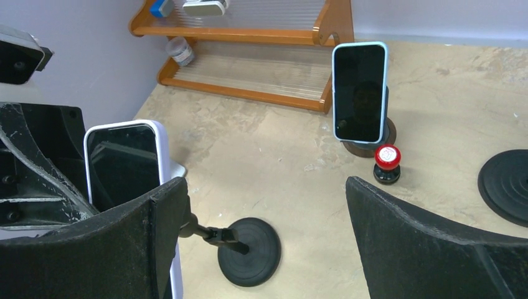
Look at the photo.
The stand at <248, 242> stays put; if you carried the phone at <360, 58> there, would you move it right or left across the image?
Left
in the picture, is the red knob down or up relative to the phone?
Down
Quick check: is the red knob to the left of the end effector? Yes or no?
No
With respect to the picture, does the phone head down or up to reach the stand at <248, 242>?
Down
